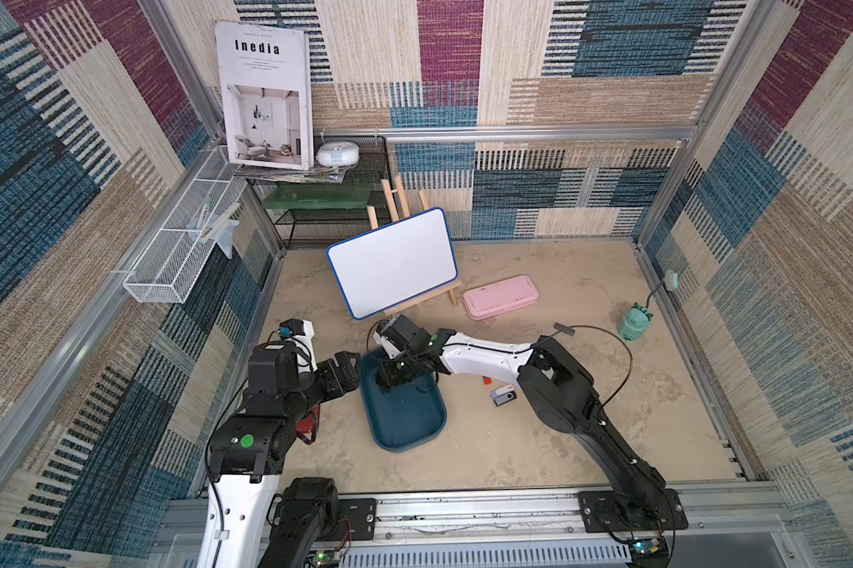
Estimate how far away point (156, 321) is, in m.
0.752
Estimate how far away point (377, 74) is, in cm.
85.7
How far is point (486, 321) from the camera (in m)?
1.043
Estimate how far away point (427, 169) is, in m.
1.067
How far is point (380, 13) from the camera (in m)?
0.762
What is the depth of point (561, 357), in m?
0.592
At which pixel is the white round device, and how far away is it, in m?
(334, 153), 0.888 m
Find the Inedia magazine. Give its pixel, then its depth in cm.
(267, 70), 77.2 cm
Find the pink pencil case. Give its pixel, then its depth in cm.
(503, 295), 107.0 cm
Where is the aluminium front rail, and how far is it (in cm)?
(519, 529), 74.3 cm
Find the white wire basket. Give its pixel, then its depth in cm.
(166, 270), 71.5 cm
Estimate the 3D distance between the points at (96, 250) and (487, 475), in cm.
82.4
